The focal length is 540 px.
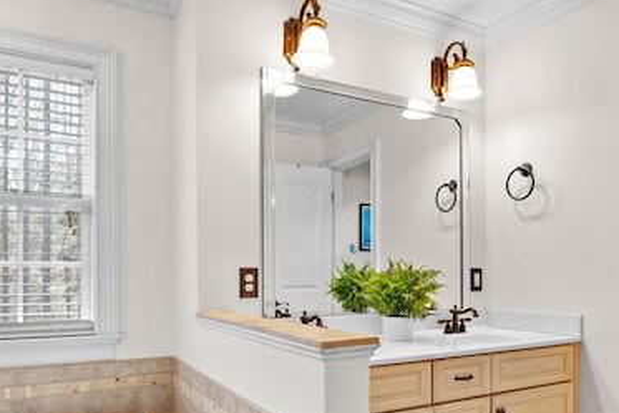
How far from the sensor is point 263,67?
94.0 inches

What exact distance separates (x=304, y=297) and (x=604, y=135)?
1503mm

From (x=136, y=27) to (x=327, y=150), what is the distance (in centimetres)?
106

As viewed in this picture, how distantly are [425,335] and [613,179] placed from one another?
3.52 feet

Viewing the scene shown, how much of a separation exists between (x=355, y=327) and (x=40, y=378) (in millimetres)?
1392

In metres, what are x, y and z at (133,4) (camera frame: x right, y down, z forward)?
(-0.81, -0.92, 2.57)

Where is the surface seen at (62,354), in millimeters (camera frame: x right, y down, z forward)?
(-1067, 641, 2295)

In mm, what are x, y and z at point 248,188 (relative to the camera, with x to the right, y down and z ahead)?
(-259, -73, 2303)

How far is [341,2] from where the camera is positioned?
259cm

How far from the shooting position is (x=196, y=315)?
7.12ft

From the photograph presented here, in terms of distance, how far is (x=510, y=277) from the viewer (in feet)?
9.13

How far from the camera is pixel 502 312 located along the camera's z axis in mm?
2779

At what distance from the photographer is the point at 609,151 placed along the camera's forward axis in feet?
7.74

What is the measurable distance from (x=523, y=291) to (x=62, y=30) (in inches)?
97.9

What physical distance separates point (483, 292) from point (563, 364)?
618 millimetres

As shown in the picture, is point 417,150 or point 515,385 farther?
point 417,150

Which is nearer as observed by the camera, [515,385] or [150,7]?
[515,385]

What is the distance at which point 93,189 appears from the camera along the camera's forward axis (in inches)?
96.0

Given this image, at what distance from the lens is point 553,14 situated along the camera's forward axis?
2667 millimetres

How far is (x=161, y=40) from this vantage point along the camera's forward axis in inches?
104

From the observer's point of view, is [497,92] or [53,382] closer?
[53,382]
